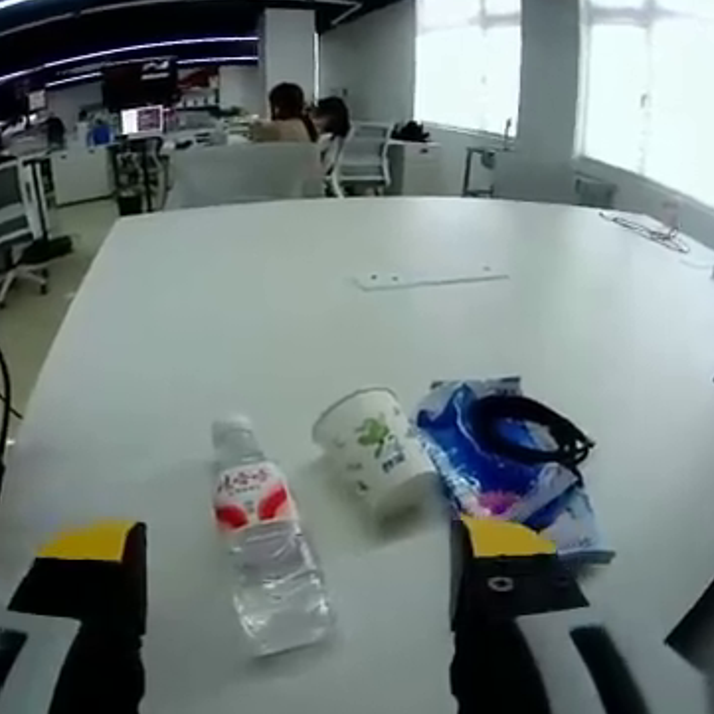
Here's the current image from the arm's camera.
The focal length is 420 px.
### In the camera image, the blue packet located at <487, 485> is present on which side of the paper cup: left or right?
right

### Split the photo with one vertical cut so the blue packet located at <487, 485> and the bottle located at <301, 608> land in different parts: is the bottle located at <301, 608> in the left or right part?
left

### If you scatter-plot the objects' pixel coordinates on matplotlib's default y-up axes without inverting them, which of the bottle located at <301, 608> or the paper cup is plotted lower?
the paper cup

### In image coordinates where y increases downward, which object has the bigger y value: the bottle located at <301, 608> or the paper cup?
the bottle

